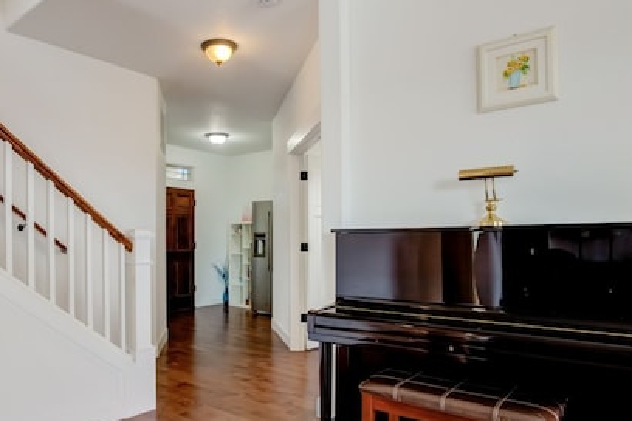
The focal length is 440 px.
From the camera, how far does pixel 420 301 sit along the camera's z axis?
2.29 meters

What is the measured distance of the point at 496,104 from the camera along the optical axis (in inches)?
96.0

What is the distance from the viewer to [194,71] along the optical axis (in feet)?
13.4

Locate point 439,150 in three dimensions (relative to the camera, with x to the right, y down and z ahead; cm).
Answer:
(65, -31, 259)

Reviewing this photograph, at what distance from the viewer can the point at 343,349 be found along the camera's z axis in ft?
8.55

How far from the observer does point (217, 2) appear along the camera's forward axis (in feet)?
9.50

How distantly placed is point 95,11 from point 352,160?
6.57 ft

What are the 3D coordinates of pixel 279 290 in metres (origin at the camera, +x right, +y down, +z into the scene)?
(-0.45, 0.96, 5.21)

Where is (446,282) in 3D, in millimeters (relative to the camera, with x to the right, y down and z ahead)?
(616, 359, 2250)

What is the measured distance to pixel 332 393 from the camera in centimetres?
252

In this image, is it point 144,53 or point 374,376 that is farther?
point 144,53

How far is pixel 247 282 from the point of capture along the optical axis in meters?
7.40

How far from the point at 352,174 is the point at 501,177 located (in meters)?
0.82

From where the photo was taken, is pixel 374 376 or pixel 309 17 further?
pixel 309 17

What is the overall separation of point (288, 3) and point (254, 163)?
189 inches

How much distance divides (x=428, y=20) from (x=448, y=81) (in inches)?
14.7

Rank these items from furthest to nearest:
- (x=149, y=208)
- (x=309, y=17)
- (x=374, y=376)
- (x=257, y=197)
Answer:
(x=257, y=197)
(x=149, y=208)
(x=309, y=17)
(x=374, y=376)

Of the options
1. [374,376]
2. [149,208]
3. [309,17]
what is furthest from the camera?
[149,208]

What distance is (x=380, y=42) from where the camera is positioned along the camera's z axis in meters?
2.81

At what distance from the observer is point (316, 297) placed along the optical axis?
15.7 ft

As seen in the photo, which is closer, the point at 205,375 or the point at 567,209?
the point at 567,209

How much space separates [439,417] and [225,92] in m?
3.73

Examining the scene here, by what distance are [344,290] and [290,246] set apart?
2.35 m
